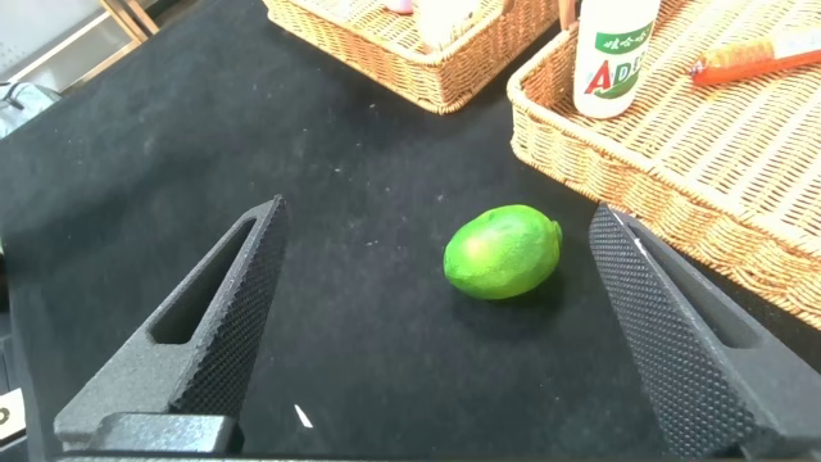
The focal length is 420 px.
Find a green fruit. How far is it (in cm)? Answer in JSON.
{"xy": [503, 248], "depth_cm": 27.3}
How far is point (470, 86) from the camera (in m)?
0.425
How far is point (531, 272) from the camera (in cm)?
27.5
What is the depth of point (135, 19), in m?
1.713
